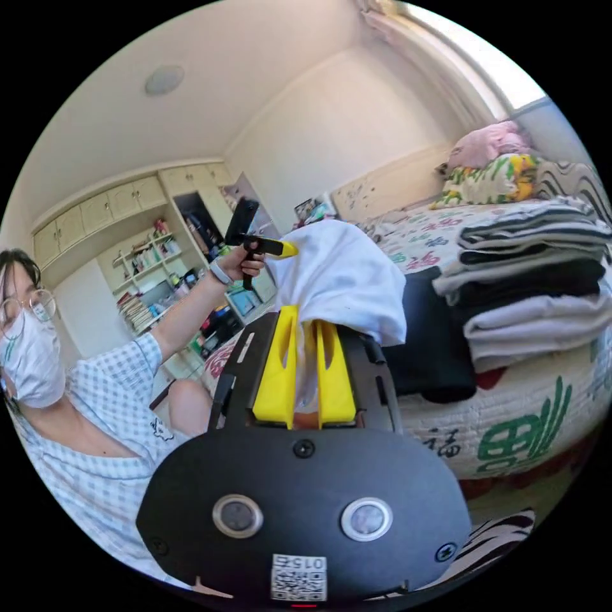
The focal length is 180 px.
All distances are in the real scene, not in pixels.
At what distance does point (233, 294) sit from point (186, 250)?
94.3 cm

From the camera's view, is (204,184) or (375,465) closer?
(375,465)

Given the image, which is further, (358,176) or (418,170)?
(358,176)

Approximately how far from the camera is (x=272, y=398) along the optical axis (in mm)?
64

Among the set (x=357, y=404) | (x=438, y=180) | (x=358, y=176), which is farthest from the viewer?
(x=358, y=176)

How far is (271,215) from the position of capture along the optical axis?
2.584 metres

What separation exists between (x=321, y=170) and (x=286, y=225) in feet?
3.217

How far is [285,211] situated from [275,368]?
279.9 cm

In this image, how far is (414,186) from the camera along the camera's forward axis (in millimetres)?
1428

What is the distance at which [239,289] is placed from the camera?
248.1 centimetres

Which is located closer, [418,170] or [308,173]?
[418,170]

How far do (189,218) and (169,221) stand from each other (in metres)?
0.336

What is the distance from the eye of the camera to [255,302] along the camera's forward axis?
8.918 feet

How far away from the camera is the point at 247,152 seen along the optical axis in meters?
2.124

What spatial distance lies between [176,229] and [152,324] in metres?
1.367

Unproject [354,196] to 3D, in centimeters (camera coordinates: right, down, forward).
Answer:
(59.4, -132.9, 183.7)

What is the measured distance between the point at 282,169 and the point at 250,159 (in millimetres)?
668

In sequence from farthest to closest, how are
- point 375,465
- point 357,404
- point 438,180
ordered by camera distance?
point 438,180 → point 357,404 → point 375,465

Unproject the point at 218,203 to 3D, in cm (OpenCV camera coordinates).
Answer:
(-132.5, -165.2, 233.4)

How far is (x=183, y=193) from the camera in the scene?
1873 mm

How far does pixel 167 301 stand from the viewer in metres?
1.785

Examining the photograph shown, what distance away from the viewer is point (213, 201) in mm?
2260

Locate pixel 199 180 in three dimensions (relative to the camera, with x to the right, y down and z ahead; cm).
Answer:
(-160.0, -196.9, 204.3)
